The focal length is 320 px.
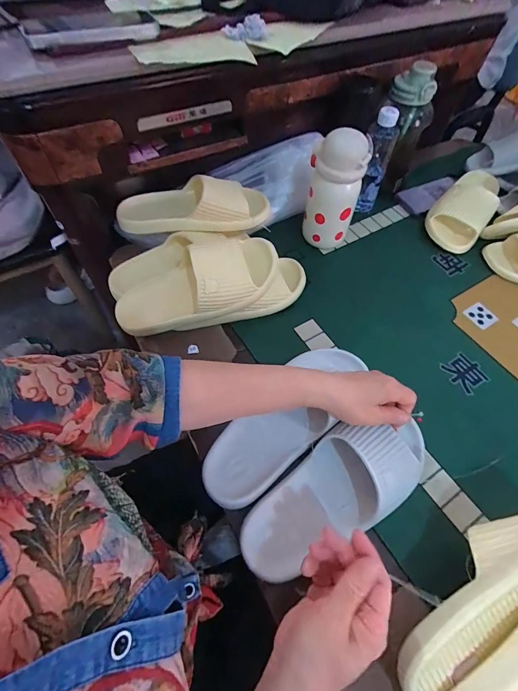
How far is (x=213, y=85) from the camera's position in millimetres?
474

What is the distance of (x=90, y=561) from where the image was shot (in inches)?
8.13

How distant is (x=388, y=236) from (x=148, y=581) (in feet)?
2.24

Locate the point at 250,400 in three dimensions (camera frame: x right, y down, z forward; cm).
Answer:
(-0.9, 5.6, 32.5)

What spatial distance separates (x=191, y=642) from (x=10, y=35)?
733mm

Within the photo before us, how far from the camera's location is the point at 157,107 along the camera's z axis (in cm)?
45.9

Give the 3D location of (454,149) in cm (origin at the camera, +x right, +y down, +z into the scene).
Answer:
(51.6, -51.7, 84.9)

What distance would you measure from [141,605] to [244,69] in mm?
633

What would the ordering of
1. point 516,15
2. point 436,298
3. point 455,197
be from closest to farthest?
point 436,298 → point 455,197 → point 516,15

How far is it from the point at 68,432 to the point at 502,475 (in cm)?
49.5

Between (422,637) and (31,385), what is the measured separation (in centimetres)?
38.9

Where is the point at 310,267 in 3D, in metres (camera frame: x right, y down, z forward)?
(0.101, -0.152, 0.626)

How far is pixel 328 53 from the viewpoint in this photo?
0.53 m

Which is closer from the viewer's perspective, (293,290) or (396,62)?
(293,290)

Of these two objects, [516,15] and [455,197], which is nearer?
[455,197]

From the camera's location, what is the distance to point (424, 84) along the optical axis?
57.7 cm

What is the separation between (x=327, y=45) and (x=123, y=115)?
1.146 feet

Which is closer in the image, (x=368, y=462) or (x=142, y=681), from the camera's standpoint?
(x=142, y=681)

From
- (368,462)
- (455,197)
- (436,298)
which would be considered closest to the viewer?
(368,462)

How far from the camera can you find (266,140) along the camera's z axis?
588mm

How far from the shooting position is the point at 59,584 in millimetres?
194

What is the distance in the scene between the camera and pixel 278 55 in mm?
489

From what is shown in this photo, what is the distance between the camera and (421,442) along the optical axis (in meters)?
0.41
